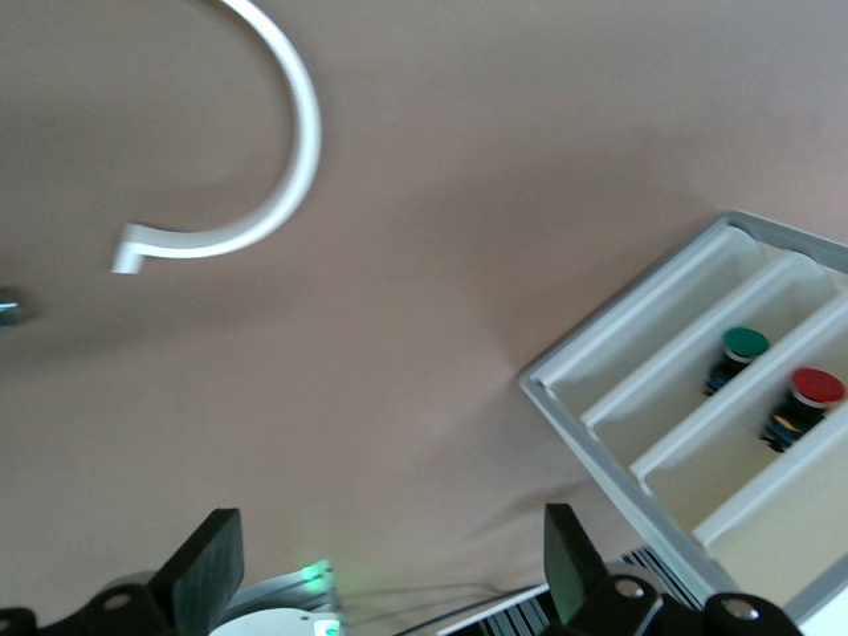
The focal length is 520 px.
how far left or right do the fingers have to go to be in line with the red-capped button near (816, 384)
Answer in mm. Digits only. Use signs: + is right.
+328

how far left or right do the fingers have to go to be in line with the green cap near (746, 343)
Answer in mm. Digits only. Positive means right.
+299

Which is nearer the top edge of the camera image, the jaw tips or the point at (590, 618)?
the jaw tips

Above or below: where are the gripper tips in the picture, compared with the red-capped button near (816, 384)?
below

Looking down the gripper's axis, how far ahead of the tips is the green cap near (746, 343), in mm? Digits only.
301

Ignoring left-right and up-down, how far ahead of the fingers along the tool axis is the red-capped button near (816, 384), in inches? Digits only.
10.0

